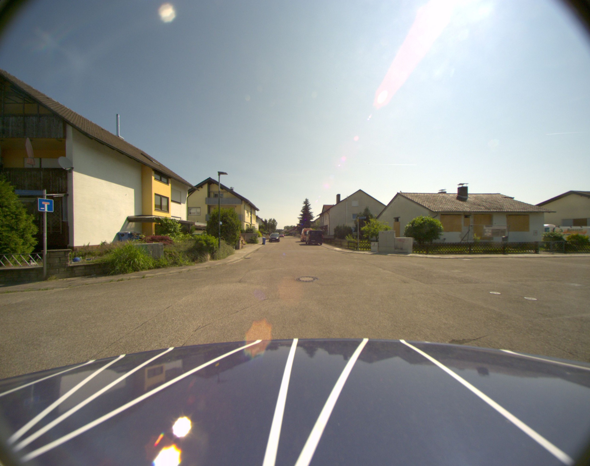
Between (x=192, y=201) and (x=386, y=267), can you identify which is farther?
(x=192, y=201)

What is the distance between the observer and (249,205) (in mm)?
39710

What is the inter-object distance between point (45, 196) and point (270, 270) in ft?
41.6

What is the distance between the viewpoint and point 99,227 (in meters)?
12.5

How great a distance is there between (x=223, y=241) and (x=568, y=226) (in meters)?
41.7

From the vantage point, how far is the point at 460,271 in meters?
8.55

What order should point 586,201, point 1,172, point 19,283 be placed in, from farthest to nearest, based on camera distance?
point 586,201
point 1,172
point 19,283

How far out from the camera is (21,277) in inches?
277

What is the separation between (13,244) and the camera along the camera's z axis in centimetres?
832

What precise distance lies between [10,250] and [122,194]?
22.7 ft

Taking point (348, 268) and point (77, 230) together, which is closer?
point (348, 268)

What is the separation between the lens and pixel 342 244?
21527 mm

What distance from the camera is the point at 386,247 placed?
15514 mm

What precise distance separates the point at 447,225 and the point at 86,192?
26984mm

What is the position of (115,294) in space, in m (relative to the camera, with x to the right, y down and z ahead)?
(-5.18, 1.70, 5.92)

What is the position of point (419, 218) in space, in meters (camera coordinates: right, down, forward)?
(10.88, -1.48, 18.22)

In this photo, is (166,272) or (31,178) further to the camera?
(31,178)

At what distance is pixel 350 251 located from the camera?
17465 mm

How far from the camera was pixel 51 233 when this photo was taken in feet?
35.2

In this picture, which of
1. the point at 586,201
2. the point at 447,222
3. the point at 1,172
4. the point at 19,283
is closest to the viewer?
the point at 19,283

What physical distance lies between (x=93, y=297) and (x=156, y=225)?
42.0ft

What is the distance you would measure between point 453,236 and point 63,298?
82.3 feet

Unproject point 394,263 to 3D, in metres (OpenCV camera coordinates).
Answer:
(5.07, 1.44, 10.65)
